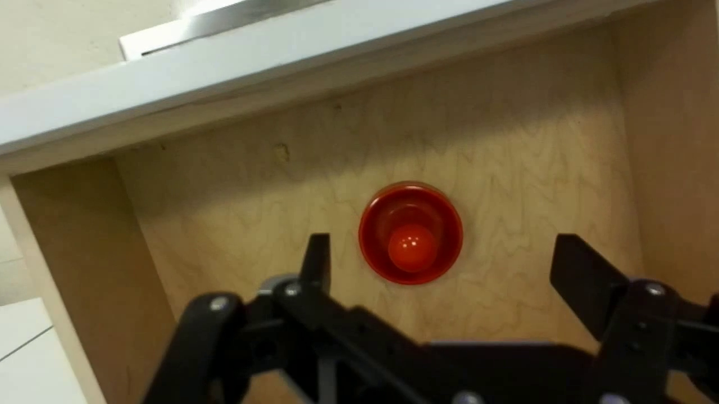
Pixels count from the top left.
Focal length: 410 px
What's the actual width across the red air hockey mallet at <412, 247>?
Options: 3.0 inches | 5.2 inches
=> 3.0 inches
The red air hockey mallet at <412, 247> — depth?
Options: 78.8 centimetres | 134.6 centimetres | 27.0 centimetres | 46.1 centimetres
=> 27.0 centimetres
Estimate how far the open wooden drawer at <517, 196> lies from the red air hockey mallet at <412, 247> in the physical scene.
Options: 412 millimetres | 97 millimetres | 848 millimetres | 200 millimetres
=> 97 millimetres
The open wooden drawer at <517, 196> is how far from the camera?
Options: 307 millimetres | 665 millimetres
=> 307 millimetres
